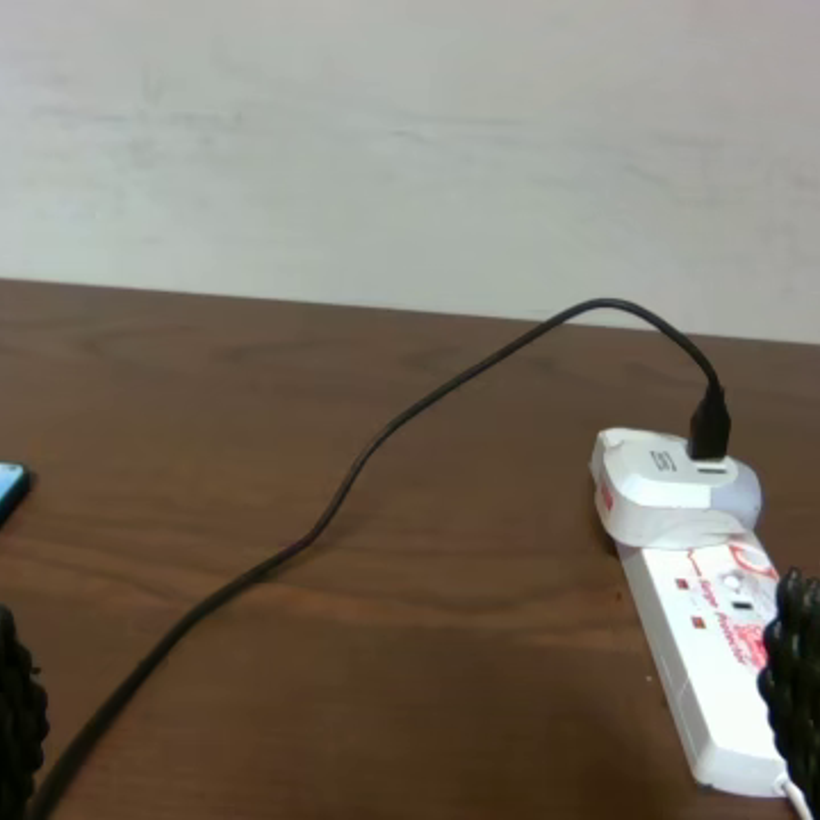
In a straight line, how far is the white adapter near (677, 504) from the fingertips?
1) 0.267m
2) 0.147m
1
